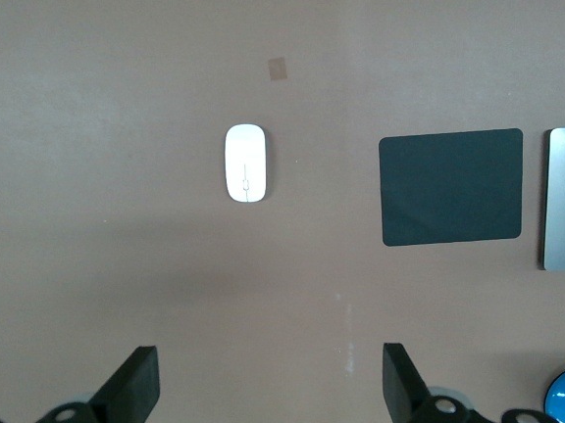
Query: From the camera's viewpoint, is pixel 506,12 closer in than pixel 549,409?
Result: Yes
